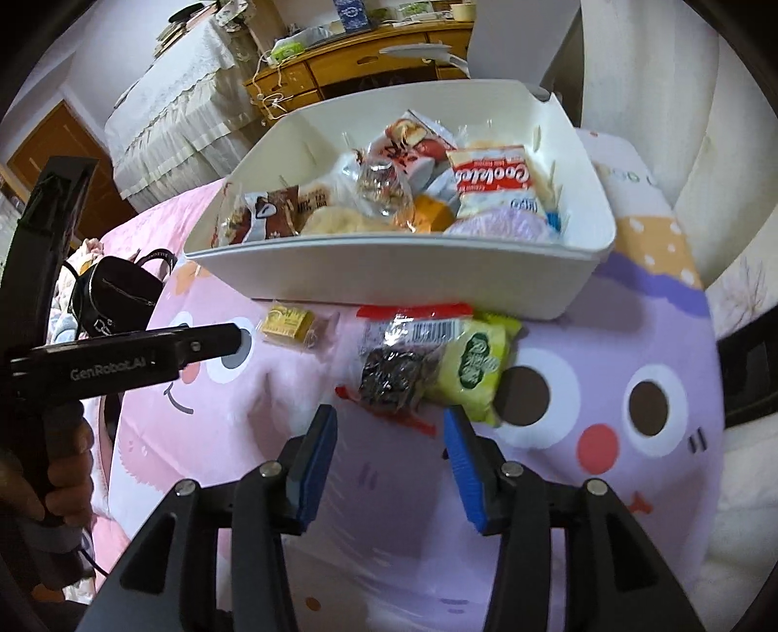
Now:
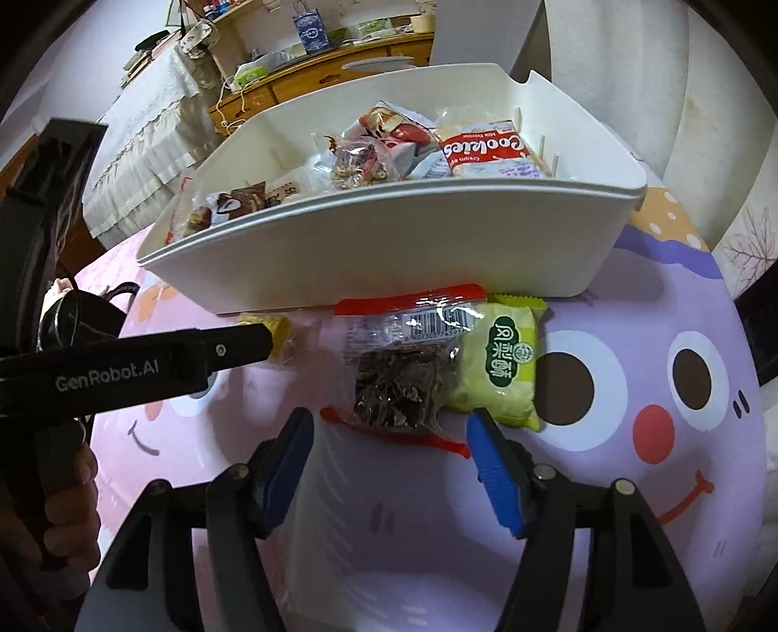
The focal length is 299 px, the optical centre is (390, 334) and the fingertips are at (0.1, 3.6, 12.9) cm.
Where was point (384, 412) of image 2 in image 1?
[378, 395]
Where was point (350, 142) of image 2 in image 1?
[374, 158]
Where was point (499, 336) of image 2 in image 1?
[474, 348]
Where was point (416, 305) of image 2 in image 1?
[417, 314]
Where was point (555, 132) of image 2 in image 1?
[563, 162]
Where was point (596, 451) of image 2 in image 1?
[541, 452]
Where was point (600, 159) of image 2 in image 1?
[588, 207]
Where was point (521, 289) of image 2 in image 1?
[503, 310]
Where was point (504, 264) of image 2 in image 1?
[490, 291]
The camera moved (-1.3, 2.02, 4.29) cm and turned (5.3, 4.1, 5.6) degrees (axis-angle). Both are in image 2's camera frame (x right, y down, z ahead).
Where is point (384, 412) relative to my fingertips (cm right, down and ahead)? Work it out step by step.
Same point in image 1: (378, 395)
Lens distortion: small
Corrected for the turn = (378, 395) rotated by (-5.3, -4.1, -5.6) degrees = (364, 427)
Shift in x = 364 - 384 = -20 px
Pixels from centre = 364 - 390 = -26 px
Depth = (focal length · move right - pixels from centre · move ahead) / shift = (299 · (-1.3) - (-26) · 4.29) / (-20) = (-388.7 - (-111.54)) / (-20) = -277.16 / (-20) = 13.9 cm
Right of the camera = (x - centre x) · depth / focal length = (384 - 390) · 13.9 / 299 = -0.3 cm
Down from the camera = (y - centre y) · depth / focal length = (412 - 334) · 13.9 / 299 = 3.6 cm
Offset = (right, down, depth) - fingertips = (-0.3, 3.6, 13.9) - (0.1, 3.6, 12.9) = (-0.4, 0.0, 1.0) cm
Between the fingers? maybe
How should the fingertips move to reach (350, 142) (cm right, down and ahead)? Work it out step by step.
Same point in image 1: (374, 158)
Lens distortion: too large to triangulate
Depth by eye ≈ 19.4 cm
Right of the camera ≈ -3.1 cm
Down from the camera ≈ -14.8 cm
Offset = (right, down, depth) - fingertips = (-3.1, -14.8, 19.4) - (0.1, 3.6, 12.9) = (-3.2, -18.4, 6.5) cm
Between the fingers? no
